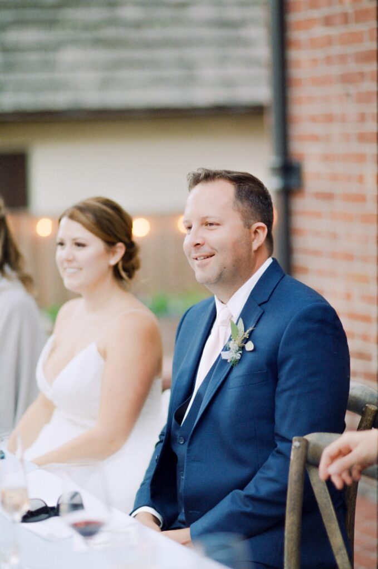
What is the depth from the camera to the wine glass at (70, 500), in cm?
219.1
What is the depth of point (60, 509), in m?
2.436
